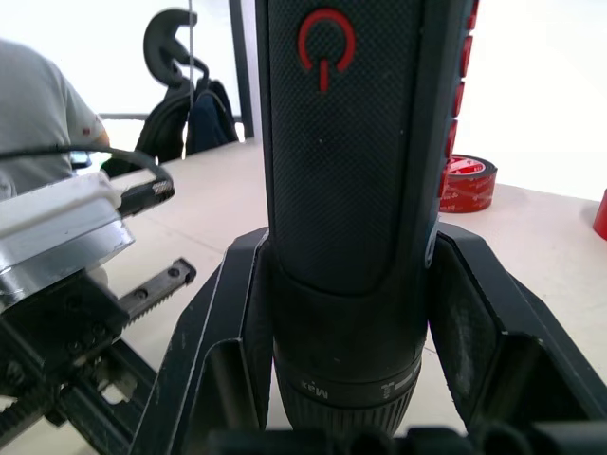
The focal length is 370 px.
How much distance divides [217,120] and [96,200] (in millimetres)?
791

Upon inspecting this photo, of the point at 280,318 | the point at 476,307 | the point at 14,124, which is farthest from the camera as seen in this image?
the point at 14,124

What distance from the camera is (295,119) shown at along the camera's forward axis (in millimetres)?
63

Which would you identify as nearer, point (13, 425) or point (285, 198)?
point (285, 198)

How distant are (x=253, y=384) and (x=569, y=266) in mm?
405

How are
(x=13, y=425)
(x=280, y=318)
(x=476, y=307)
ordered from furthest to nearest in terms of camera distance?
(x=13, y=425) → (x=280, y=318) → (x=476, y=307)

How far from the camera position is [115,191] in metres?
0.098

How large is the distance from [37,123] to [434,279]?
104.3 centimetres

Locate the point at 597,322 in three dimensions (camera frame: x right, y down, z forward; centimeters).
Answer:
(23.4, 7.8, 29.0)

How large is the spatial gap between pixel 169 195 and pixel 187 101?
75.5cm

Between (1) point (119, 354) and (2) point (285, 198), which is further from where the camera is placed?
(1) point (119, 354)

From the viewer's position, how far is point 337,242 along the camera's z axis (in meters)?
0.068

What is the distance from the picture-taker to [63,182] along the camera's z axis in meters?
0.096

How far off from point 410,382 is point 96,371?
11.7 cm

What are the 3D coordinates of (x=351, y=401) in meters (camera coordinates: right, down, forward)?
(0.011, 0.041, 0.085)

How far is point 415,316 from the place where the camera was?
0.259 ft

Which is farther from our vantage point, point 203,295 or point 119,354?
point 119,354

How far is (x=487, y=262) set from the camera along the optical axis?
69mm

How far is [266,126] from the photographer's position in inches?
2.69

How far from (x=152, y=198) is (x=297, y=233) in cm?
6.3

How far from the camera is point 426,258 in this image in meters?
0.074

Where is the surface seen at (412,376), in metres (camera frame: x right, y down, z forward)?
(0.026, 0.037, 0.090)

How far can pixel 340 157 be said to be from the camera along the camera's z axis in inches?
2.46
